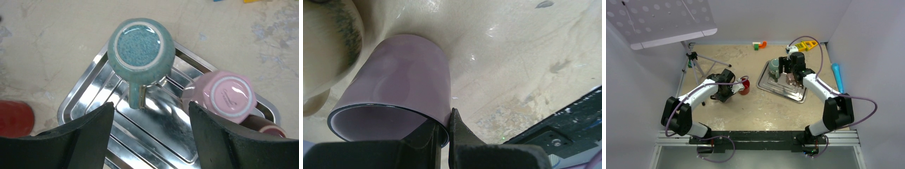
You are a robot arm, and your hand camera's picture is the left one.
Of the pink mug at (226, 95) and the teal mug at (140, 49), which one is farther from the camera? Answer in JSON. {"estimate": "teal mug"}
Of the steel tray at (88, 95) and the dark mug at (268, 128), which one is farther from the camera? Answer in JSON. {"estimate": "steel tray"}
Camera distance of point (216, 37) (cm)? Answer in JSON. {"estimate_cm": 29.9}
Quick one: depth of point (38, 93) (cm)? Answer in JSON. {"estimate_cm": 30.8}
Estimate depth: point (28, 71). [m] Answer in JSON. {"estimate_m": 0.314}
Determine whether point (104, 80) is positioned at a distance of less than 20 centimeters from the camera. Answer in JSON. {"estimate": false}
